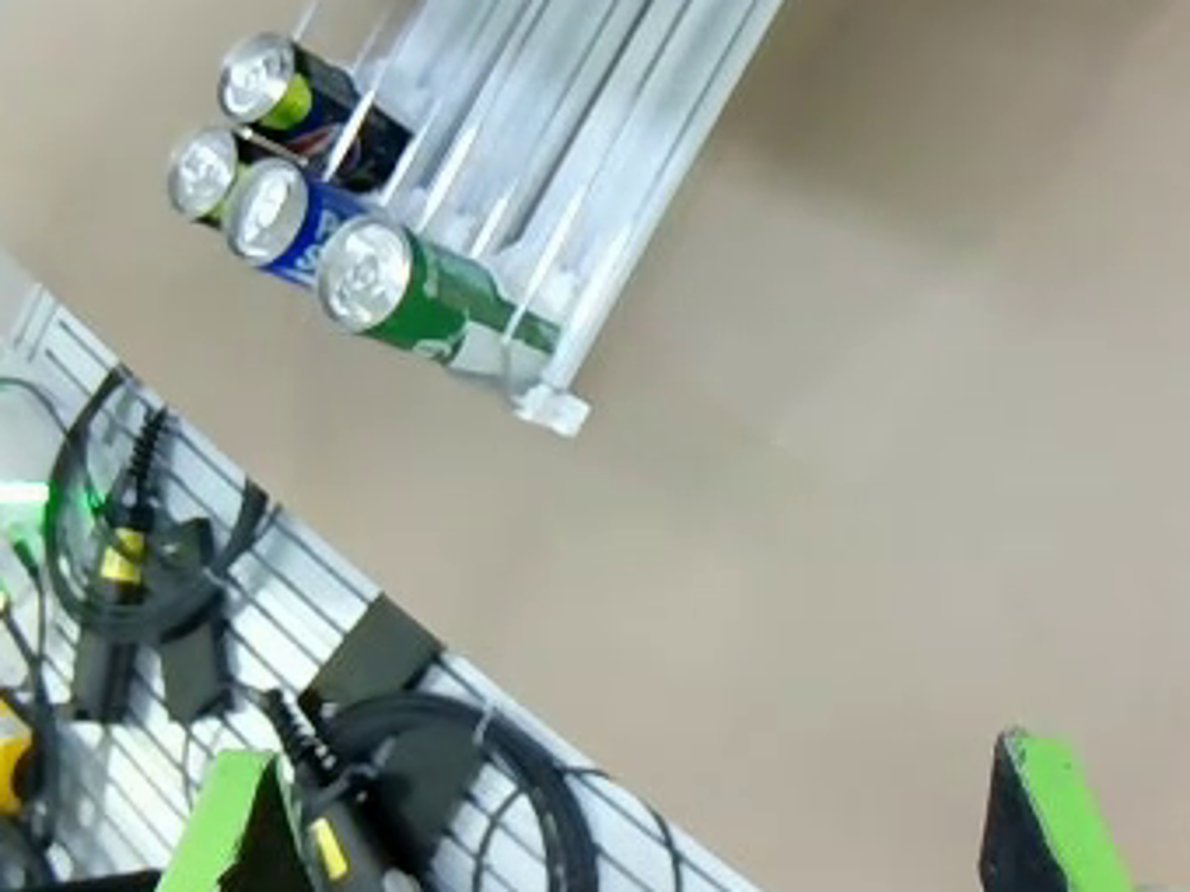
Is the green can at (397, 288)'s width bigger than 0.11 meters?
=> No.
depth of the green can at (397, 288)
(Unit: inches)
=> It's roughly 20.6 inches from the lens.
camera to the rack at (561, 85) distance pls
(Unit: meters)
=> That's 0.674 meters.
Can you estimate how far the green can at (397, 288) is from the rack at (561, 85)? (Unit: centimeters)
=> Roughly 20.0 centimeters in a straight line.
